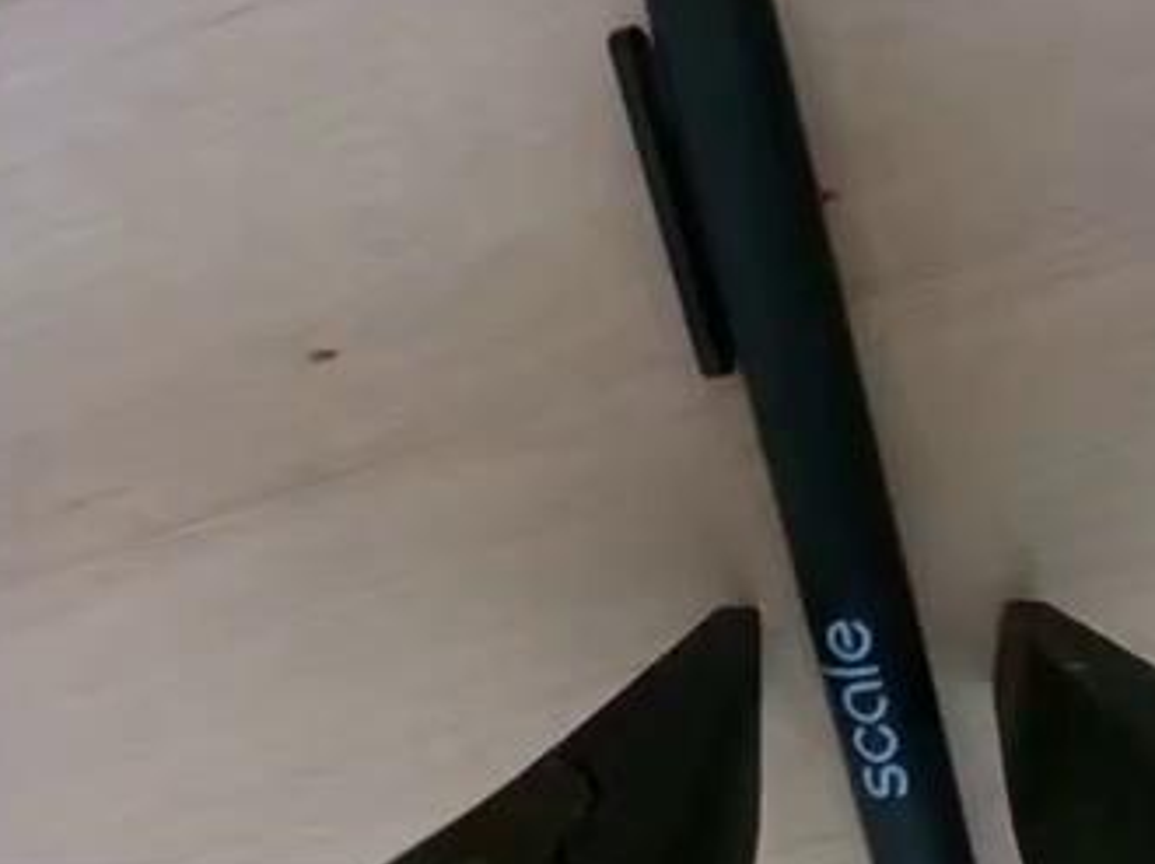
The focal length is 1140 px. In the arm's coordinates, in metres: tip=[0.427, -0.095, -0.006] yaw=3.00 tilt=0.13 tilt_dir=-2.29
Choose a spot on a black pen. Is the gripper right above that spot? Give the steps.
Black pen: at (792, 414)
Spot straight below the gripper: (854, 651)
Error right in the picture ≈ -0.007 m
Error up in the picture ≈ 0.025 m
Picture right, in the arm's axes = (cos(yaw), sin(yaw)) = (cos(3.00), sin(3.00)) = (-0.990, 0.141)
Picture up, in the arm's axes = (-sin(yaw), cos(yaw)) = (-0.141, -0.990)
Move = error right · picture right + error up · picture up = -0.007 · (-0.990, 0.141) + 0.025 · (-0.141, -0.990) = (0.003, -0.026) m
Target = tip + move = (0.427, -0.095) + (0.003, -0.026) = (0.430, -0.121) m
Length of the move = √(0.003² + (-0.026)²) = 0.026 m
Lined up (within 0.02 m)? 0.026 ≥ 0.02, so no
